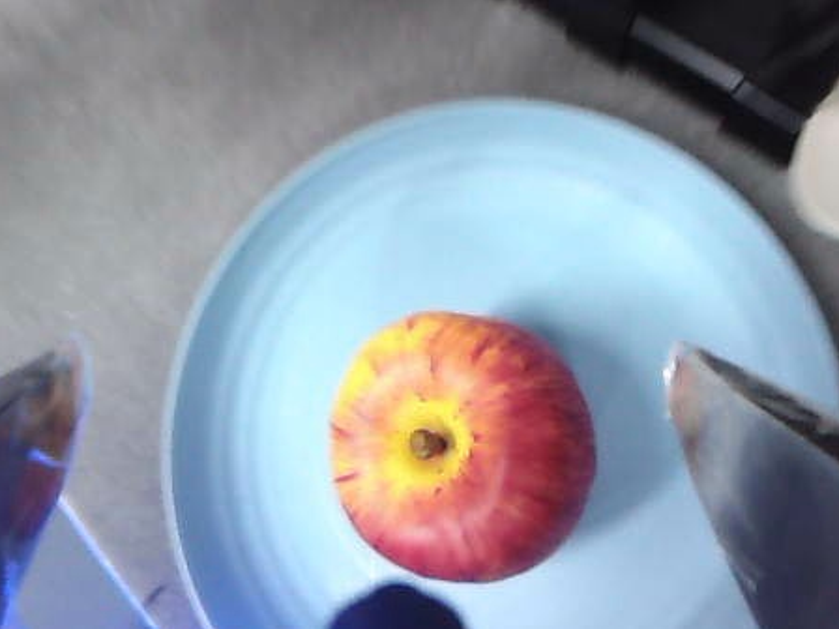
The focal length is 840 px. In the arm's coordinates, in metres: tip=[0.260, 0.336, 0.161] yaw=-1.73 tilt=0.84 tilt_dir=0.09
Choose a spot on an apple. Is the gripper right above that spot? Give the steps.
Apple: pixel (463, 444)
Going straight down, the gripper lands at: (462, 444)
Offset right in the image ≈ 0.000 m
Offset up in the image ≈ 0.001 m
Image right, in the arm's axes = (cos(yaw), sin(yaw)) = (cos(-1.73), sin(-1.73)) = (-0.159, -0.987)
Image up, in the arm's axes = (-sin(yaw), cos(yaw)) = (0.987, -0.159)
Move = offset right * image right + offset up * image up = 0.000 * (-0.159, -0.987) + 0.001 * (0.987, -0.159) = (0.001, 0.000) m
Target = tip + move = (0.260, 0.336) + (0.001, 0.000) = (0.261, 0.336) m
Length of the move = sqrt(0.001^2 + 0.000^2) = 0.001 m
Lined up (within 0.02 m)? 0.001 < 0.02, so yes
